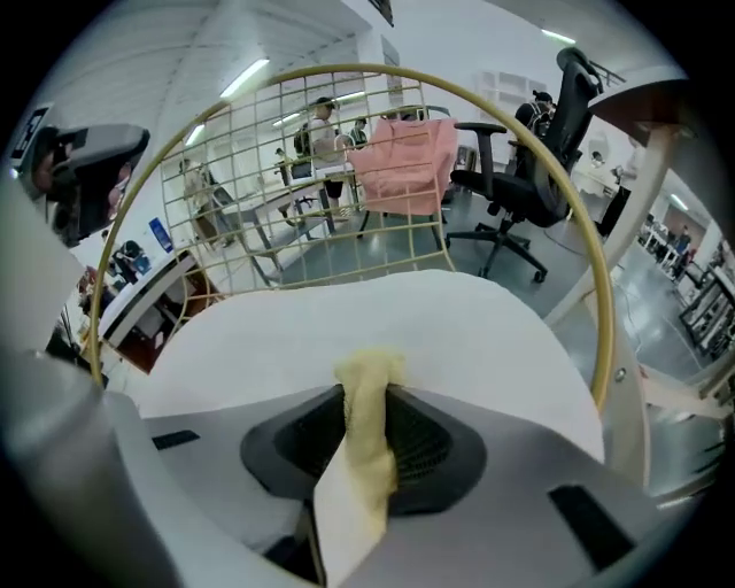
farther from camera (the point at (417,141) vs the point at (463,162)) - the point at (463,162)
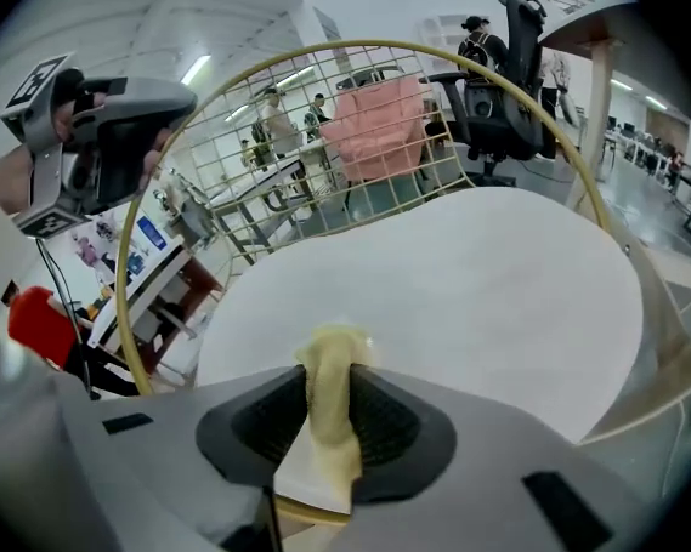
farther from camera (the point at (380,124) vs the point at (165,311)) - the point at (380,124)
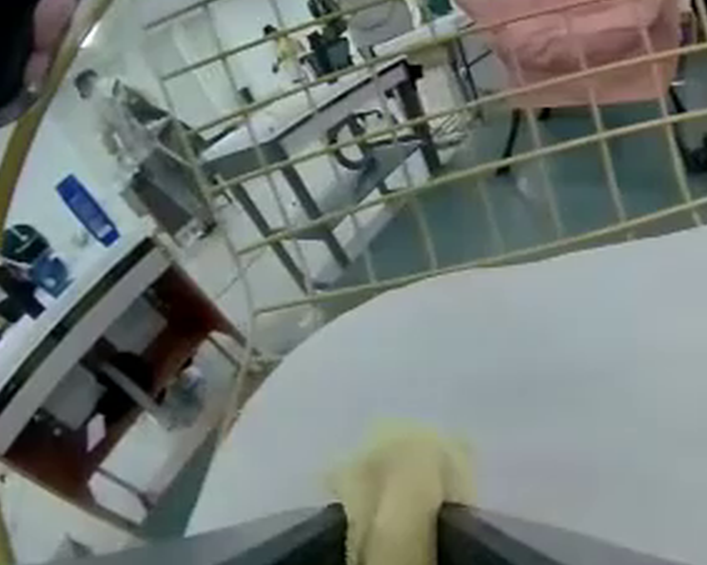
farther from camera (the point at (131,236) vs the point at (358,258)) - the point at (358,258)
